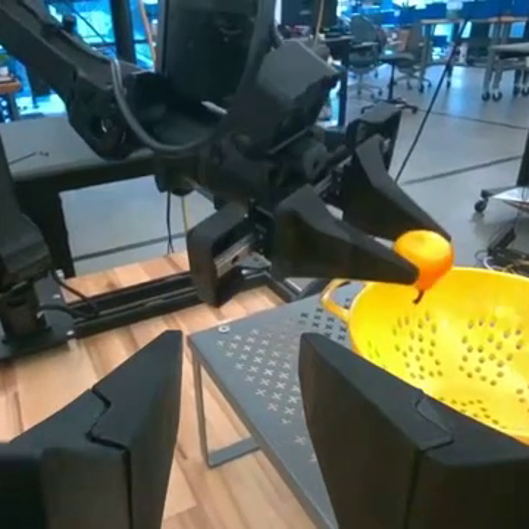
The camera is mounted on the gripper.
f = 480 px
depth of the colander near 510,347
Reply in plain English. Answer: The range from the camera to the colander near 510,347 is 31.3 centimeters.
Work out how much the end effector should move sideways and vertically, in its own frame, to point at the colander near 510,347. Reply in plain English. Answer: The sideways and vertical offset from the gripper's axis to the colander near 510,347 is 19.1 centimeters to the right and 10.4 centimeters down.
